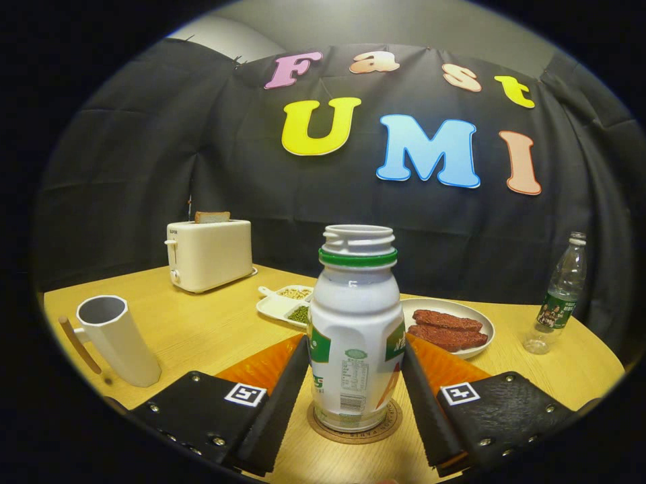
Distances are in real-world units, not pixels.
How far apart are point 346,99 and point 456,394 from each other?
964 millimetres

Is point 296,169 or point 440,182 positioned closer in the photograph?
point 440,182

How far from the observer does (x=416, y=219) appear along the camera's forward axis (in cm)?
64.3

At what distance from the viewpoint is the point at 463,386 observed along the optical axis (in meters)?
0.056

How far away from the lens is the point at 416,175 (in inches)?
24.84

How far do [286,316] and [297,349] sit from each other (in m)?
0.245

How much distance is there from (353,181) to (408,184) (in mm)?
184

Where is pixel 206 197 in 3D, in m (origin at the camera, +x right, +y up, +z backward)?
(-0.657, 0.281, -1.088)

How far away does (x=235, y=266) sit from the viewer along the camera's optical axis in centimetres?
55.6

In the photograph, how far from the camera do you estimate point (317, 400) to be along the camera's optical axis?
117 millimetres

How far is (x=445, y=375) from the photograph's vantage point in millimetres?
74

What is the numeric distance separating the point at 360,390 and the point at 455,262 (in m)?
0.647

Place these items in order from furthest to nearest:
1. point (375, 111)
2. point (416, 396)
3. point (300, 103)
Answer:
1. point (300, 103)
2. point (375, 111)
3. point (416, 396)

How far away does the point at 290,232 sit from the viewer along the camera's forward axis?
831 mm

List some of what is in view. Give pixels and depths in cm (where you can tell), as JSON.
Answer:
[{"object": "bottle", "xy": [356, 336], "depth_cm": 9.5}, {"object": "coaster", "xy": [356, 437]}]

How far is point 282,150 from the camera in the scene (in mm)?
834

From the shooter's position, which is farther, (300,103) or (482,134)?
(300,103)

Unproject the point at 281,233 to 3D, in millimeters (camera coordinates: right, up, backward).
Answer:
(-162, 38, -848)
